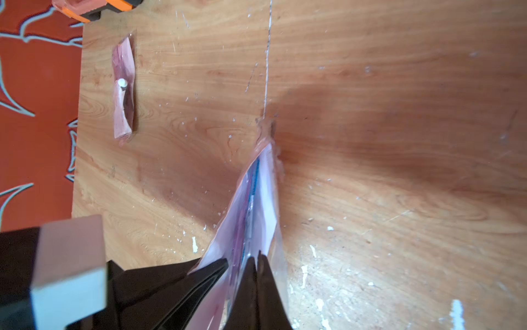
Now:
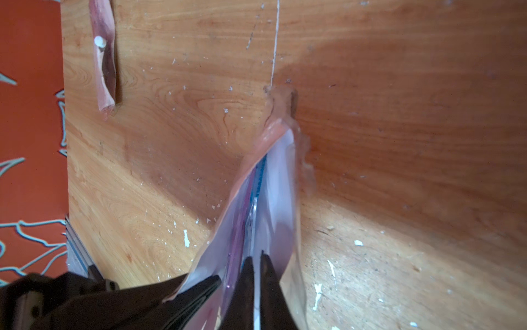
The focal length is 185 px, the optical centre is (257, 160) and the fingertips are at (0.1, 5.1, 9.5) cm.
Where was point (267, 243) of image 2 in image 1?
[261, 238]
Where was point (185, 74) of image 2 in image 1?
[196, 108]
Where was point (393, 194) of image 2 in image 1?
[349, 189]
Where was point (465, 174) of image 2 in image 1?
[388, 173]
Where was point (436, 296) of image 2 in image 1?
[382, 259]
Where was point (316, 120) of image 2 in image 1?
[296, 141]
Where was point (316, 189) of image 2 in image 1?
[298, 191]
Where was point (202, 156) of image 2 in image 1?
[209, 172]
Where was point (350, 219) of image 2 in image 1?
[323, 211]
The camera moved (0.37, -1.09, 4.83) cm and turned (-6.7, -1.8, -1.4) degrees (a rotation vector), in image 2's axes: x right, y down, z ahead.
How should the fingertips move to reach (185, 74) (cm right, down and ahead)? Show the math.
Match in image 1: (196, 108)
Lens distortion: small
With the camera's turn undone = (196, 108) rotated by (6.7, 1.8, 1.4) degrees = (202, 83)
Disparity in x = 202 − 185 = 17 px
Pixels from centre = 202 − 257 = -55 px
Depth = (focal length × move right − pixels from centre × move ahead) / disparity = (185 × 0.37 − (-55) × 4.83) / 17 = (68.45 − (-265.65)) / 17 = 334.1 / 17 = 19.7 cm
Right of the camera ≈ -7.7 cm
Down from the camera ≈ -8.6 cm
Offset = (right, down, depth) − fingertips = (-7.7, -8.6, 19.7) − (0.1, 5.1, 9.5) = (-7.8, -13.7, 10.2) cm
Between the fingers? no
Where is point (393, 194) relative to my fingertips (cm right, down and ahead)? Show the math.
Match in image 1: (349, 189)
Lens distortion: small
With the camera's turn undone = (349, 189) rotated by (6.7, 1.8, 1.4) degrees = (355, 170)
Disparity in x = 355 − 393 = -38 px
Pixels from centre = 355 − 257 = 98 px
Depth = (focal length × move right − pixels from centre × move ahead) / disparity = (185 × 0.37 − 98 × 4.83) / (-38) = (68.45 − 473.34) / (-38) = -404.89 / (-38) = 10.7 cm
Right of the camera = (x − centre x) × depth / focal length = (393 − 257) × 10.7 / 185 = 7.9 cm
Down from the camera = (y − centre y) × depth / focal length = (194 − 160) × 10.7 / 185 = 2.0 cm
Offset = (right, down, depth) − fingertips = (7.9, 2.0, 10.7) − (0.1, 5.1, 9.5) = (7.8, -3.1, 1.2) cm
Between the fingers? no
